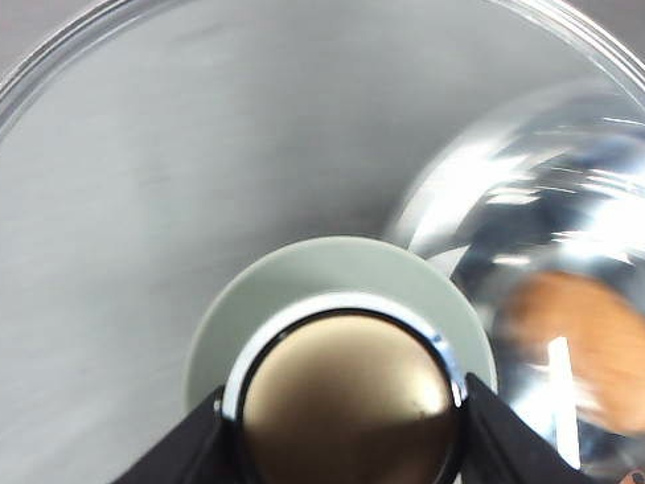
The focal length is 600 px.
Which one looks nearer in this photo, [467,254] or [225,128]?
[467,254]

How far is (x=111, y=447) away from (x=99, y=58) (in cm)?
27.4

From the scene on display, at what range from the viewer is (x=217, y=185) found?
0.426 metres

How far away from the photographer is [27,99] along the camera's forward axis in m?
0.161

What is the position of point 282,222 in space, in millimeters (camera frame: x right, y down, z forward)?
(-28, -13, 417)

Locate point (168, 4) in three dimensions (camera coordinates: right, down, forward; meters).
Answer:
(-0.041, -0.063, 0.164)

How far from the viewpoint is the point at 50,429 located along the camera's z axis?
1.336 feet

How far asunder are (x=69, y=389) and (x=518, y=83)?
1.216 feet

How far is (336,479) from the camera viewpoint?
10.4 cm

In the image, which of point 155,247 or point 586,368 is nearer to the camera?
point 586,368

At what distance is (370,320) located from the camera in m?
0.107

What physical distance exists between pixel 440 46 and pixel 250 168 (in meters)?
0.161

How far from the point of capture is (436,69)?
42.5 centimetres

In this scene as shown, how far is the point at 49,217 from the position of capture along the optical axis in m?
0.434

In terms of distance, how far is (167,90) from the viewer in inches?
17.42

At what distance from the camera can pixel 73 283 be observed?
424mm

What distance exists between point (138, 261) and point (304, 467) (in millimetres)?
342

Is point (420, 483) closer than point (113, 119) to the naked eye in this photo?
Yes

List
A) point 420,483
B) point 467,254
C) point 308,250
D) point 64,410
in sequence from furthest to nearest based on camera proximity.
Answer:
point 64,410 > point 467,254 > point 308,250 > point 420,483

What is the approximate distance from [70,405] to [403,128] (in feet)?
0.959

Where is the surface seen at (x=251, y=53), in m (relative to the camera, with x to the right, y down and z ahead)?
(-0.051, -0.136, 0.441)

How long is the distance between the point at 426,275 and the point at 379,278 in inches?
0.43

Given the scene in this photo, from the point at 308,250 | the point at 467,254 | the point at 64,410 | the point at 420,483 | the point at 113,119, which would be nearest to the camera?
the point at 420,483
